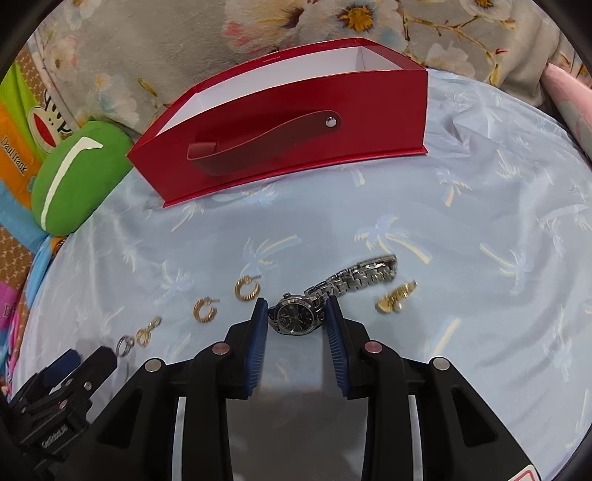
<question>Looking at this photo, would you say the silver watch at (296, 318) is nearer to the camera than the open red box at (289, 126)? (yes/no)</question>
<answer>Yes</answer>
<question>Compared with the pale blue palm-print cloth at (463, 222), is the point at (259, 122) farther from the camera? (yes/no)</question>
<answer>Yes</answer>
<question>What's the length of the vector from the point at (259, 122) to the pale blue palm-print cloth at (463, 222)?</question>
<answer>189 mm</answer>
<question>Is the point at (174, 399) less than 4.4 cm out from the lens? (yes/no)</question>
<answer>No</answer>
